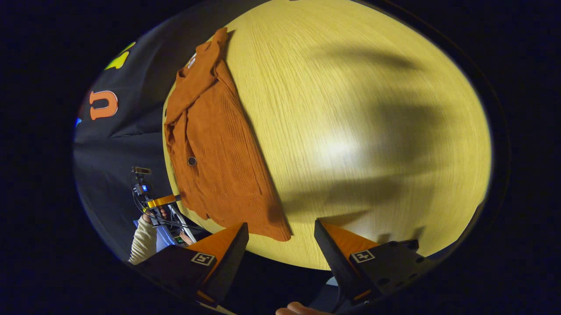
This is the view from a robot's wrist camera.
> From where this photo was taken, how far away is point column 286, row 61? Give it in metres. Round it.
I'd estimate 0.14 metres.
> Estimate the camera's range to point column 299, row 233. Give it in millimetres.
Point column 299, row 233 sits about 172 millimetres away.
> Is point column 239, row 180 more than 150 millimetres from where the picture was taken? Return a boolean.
True
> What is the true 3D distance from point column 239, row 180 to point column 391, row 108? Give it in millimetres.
roughly 220 millimetres
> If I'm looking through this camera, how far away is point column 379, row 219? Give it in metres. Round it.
Maybe 0.11 metres.
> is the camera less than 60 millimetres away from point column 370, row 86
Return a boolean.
False
